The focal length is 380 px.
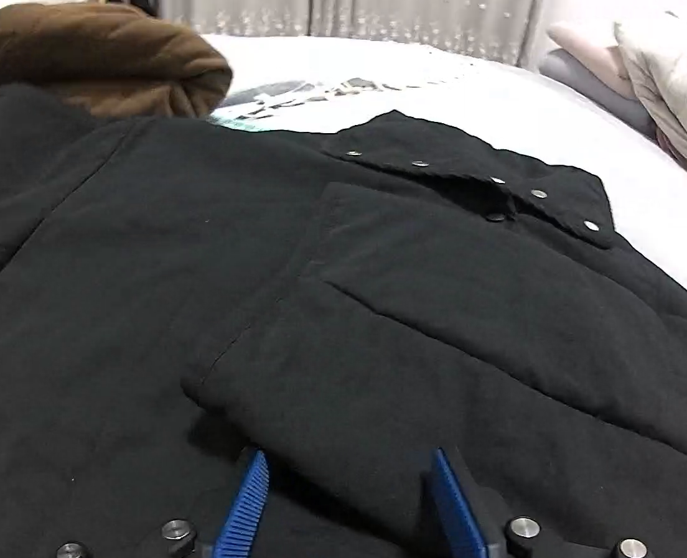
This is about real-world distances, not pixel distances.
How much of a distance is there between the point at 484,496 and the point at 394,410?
4.4cm

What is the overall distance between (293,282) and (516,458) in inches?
4.15

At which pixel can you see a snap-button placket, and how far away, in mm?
[480, 166], 256 mm

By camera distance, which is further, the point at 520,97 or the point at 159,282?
the point at 520,97

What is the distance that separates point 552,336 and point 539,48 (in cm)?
254.9

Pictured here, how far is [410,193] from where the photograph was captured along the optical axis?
22.7 cm

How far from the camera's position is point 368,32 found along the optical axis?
69.69 inches

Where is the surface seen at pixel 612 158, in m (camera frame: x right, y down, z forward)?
(0.400, -0.206, 0.463)

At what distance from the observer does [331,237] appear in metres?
0.18

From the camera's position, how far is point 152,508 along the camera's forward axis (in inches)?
3.49

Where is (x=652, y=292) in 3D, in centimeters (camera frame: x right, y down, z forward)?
(20.2, -0.3, 19.4)

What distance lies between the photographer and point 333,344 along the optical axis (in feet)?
0.43

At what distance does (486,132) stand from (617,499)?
1.278ft

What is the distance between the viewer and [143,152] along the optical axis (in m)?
0.23

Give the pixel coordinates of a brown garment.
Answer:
(101, 63)

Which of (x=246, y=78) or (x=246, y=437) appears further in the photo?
(x=246, y=78)

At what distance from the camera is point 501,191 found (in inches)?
9.11

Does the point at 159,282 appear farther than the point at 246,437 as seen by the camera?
Yes

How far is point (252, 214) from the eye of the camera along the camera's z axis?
195mm

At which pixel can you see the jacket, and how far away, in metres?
[101,323], 0.135 metres
